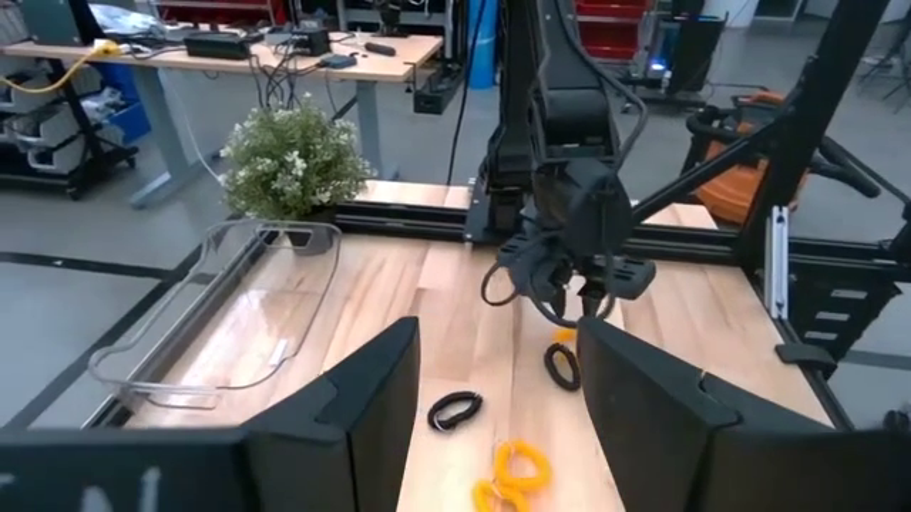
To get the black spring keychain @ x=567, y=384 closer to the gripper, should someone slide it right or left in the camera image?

left

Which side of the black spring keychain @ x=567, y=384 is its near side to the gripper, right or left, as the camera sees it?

left

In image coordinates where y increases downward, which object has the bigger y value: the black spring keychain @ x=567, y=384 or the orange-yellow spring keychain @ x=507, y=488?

the orange-yellow spring keychain

